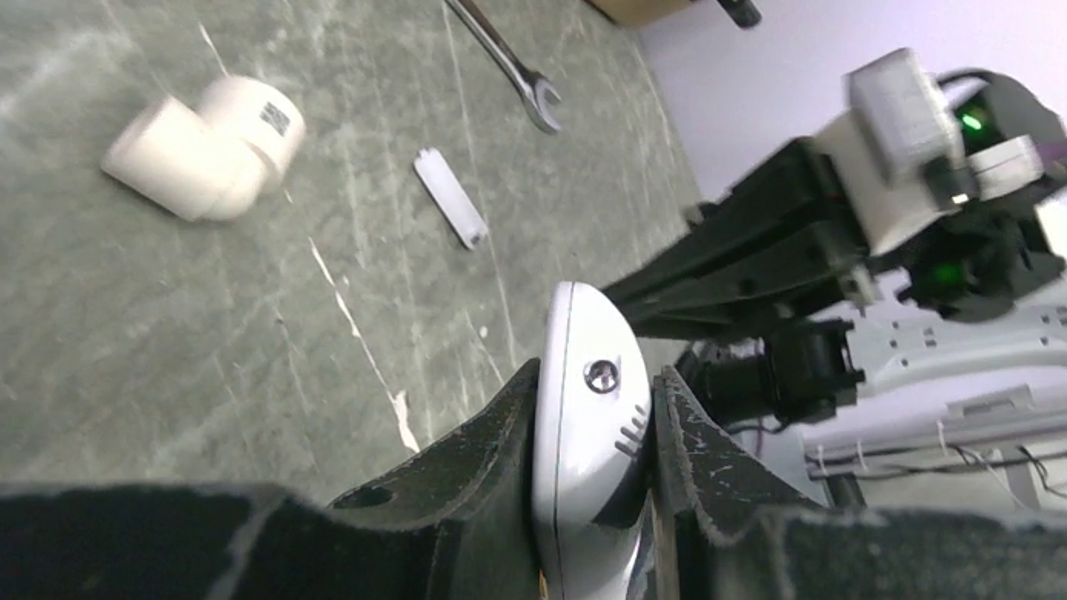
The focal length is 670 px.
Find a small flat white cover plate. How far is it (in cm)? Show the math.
Position in the image: (448, 197)
Opposite edges: (420, 150), (479, 243)
Span in pixels = √((479 − 420)² + (243 − 150)²) = 110 px
Real span ≈ 6.3 cm
Depth = focal length × real span ÷ span in pixels = 670 × 6.3 ÷ 110 = 38.4 cm
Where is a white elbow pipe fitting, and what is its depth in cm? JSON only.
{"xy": [206, 148], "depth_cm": 23.0}
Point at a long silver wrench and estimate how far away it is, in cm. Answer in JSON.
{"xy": [477, 25], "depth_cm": 46.8}
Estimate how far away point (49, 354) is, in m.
0.20
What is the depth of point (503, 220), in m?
0.44
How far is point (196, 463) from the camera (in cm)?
23.1
